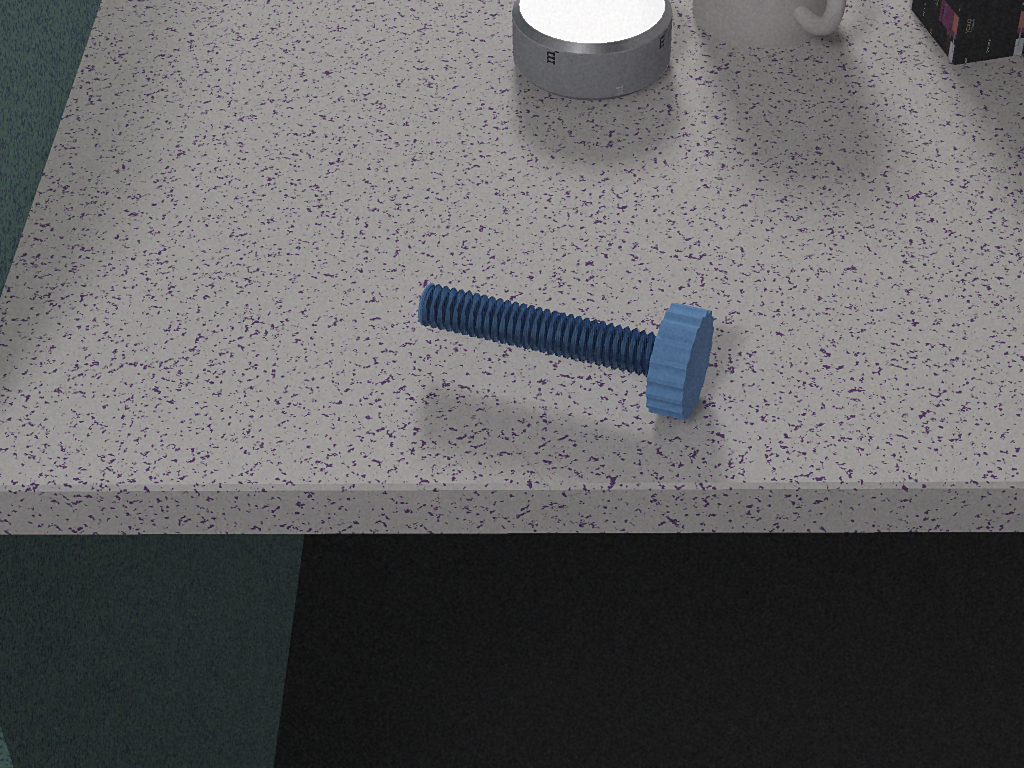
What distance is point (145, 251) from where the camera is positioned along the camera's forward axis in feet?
2.98

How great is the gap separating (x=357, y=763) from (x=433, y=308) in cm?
97.8

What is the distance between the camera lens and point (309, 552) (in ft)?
6.30

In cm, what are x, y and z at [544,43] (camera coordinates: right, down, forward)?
(1.7, -17.6, 98.0)

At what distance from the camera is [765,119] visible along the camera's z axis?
3.218 ft

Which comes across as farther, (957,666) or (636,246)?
(957,666)

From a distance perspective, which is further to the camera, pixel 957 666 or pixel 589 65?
pixel 957 666

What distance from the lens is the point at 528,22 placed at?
99.0 centimetres

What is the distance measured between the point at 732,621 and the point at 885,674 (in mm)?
154

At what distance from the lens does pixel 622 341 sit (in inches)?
31.60

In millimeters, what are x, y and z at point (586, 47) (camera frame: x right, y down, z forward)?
(38, -173, 974)

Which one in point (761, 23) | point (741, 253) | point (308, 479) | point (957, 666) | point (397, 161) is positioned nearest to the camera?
point (308, 479)

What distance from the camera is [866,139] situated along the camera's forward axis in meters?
0.97

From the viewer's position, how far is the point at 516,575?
1.89 m

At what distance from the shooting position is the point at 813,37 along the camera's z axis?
3.405 feet

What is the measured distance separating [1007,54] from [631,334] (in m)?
0.34

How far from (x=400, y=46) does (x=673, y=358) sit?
1.107ft
